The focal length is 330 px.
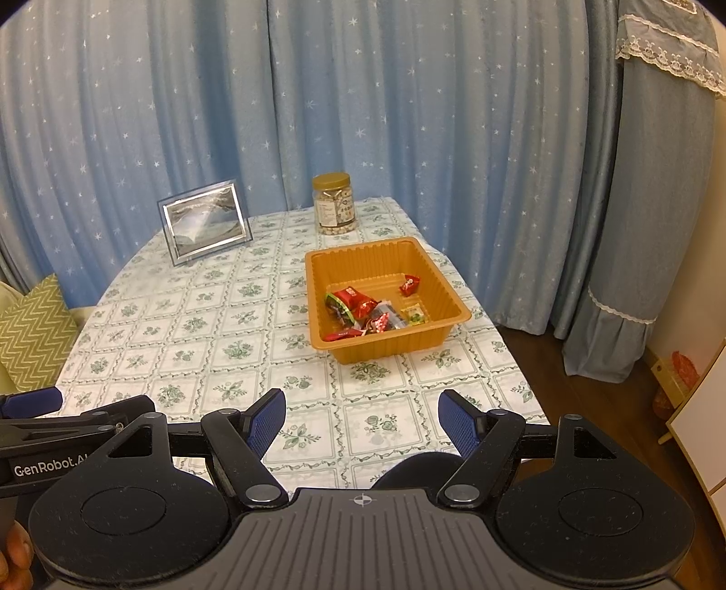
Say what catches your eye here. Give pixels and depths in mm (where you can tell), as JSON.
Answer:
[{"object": "snacks", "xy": [363, 311], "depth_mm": 529}, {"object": "white cabinet", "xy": [699, 422]}]

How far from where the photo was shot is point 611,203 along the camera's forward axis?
0.989 m

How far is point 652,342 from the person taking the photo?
3.873 feet

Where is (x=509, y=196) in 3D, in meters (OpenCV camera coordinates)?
(0.577, -0.462, 1.184)

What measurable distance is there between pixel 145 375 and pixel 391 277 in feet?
1.600

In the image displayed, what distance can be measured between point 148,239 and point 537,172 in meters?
1.500

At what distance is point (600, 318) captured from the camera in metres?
1.146

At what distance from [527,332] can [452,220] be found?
2.533ft

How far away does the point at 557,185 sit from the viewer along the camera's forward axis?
1127mm

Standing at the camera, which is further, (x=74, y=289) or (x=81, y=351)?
(x=74, y=289)

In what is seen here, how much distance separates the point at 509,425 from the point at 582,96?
1372 mm

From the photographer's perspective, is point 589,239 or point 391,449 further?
point 589,239

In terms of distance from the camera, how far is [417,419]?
39.6cm

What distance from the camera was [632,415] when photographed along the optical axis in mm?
1123

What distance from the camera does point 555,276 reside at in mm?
1340

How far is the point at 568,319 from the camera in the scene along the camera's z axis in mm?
1403

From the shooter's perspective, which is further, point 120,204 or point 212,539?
point 120,204

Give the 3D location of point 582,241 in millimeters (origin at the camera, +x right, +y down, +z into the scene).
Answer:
(941, -313, 1209)
